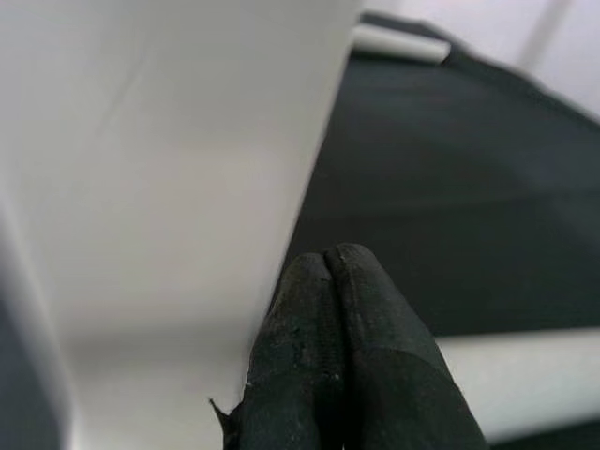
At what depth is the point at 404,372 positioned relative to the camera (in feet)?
0.186

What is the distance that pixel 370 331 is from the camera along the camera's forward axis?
62 mm

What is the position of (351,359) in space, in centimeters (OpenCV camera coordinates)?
(0.7, 2.2, 6.0)

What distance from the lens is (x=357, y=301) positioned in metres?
0.068

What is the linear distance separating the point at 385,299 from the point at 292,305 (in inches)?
0.67

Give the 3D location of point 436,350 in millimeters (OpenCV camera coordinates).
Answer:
(22, 22, 65)

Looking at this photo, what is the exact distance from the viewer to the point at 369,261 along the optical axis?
0.270 ft

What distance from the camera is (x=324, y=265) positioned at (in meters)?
0.085

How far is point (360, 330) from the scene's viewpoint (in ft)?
0.206

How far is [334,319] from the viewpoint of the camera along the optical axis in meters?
0.067

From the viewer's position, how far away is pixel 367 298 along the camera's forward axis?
6.8 centimetres

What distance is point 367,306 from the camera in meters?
0.067

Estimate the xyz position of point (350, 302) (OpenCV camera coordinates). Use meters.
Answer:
(0.008, 0.014, 0.069)

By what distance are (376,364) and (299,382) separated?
12 mm
